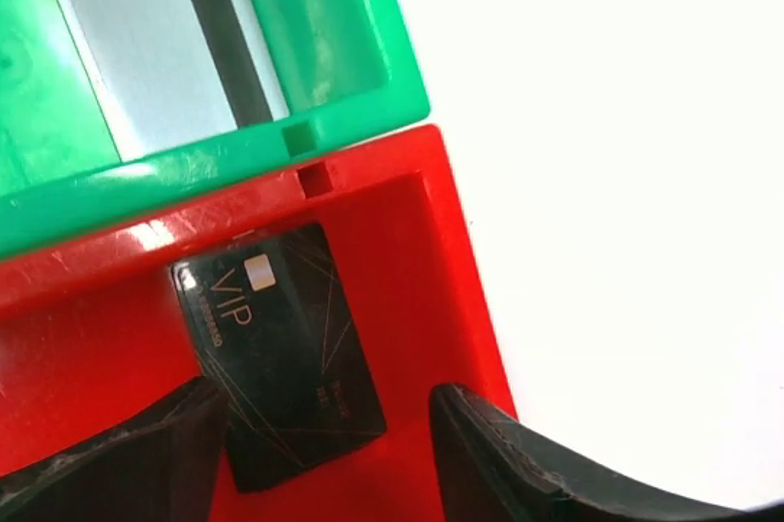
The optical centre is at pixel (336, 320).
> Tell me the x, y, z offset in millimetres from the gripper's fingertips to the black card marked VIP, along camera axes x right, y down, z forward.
(-23, -24, 49)
